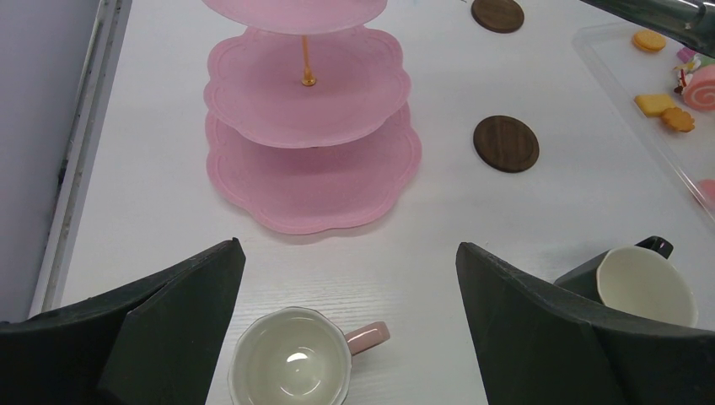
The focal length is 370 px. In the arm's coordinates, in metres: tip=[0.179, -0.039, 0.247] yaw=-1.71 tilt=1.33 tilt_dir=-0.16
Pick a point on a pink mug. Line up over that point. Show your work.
Pink mug: pixel (293, 352)
Spot straight below the gripper: (339, 325)
Offset right in the image ≈ -0.042 m
Offset up in the image ≈ -0.027 m
Image right, in the arm's axes = (cos(yaw), sin(yaw)) = (cos(-1.71), sin(-1.71)) = (-0.139, -0.990)
Image up, in the arm's axes = (-sin(yaw), cos(yaw)) = (0.990, -0.139)
Move = offset right × image right + offset up × image up = -0.042 × (-0.139, -0.990) + (-0.027) × (0.990, -0.139) = (-0.021, 0.045) m
Target = tip + move = (0.179, -0.039) + (-0.021, 0.045) = (0.158, 0.006) m
Length of the move = √((-0.021)² + 0.045²) = 0.050 m
Lined up before the move (within 0.02 m)? 0.050 ≥ 0.02, so no
